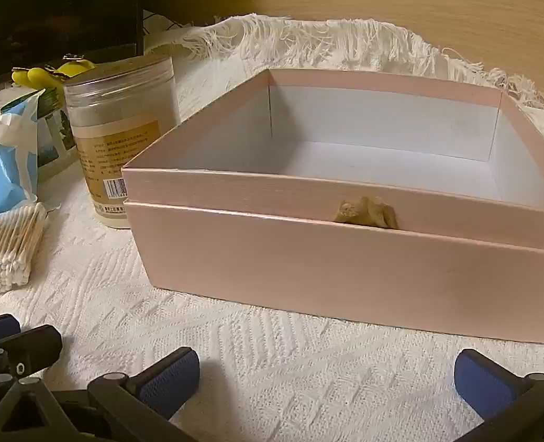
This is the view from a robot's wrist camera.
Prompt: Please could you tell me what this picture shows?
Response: It shows a gripper's view of an open pink box on a white cloth, with a jar and other small items off to the left.

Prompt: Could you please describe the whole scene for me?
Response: An open pink box with a pale interior sits on a white textured cloth with a fringed edge, and a small brown object rests at its front rim. To the left are a clear jar with a brownish-yellow label, a bundle of cotton swabs, a blue and white packet and something yellow. Dark gripper parts with blue pads are visible along the bottom of the view.

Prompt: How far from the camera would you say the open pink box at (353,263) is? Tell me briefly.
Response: Roughly 144 mm from the viewpoint.

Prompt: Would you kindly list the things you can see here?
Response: An open pink box, a small brown object, a labelled jar, cotton swabs, a blue and white packet, a yellow item, a fringed white cloth and gripper fingers.

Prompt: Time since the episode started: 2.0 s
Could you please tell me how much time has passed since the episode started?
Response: 2.0 seconds

